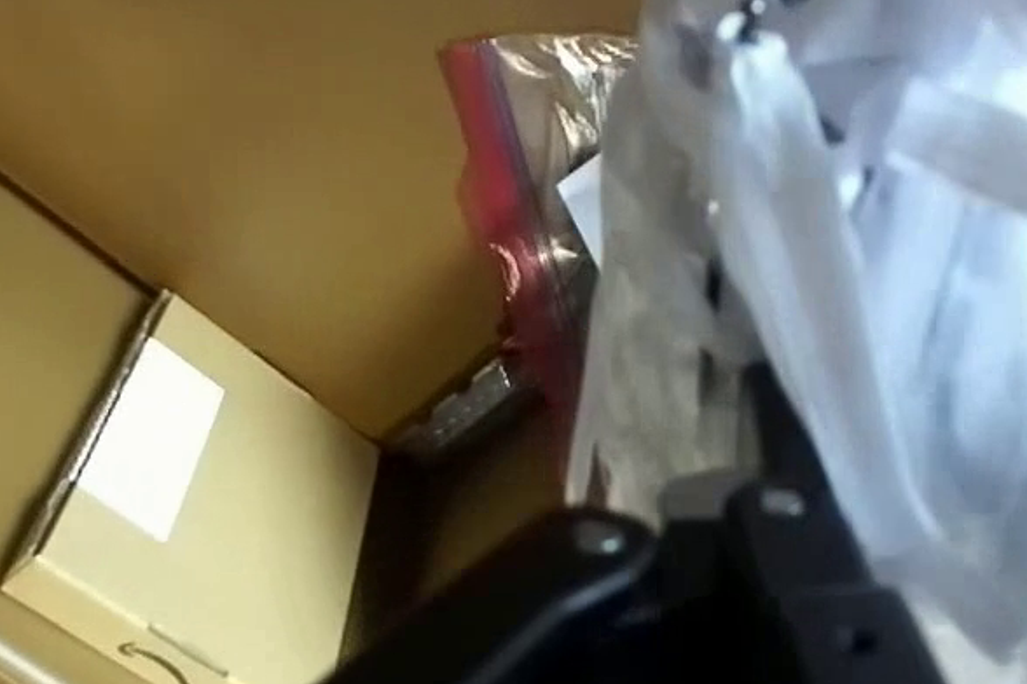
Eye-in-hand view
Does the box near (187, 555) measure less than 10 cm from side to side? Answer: No
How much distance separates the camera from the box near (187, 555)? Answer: 62.4 cm
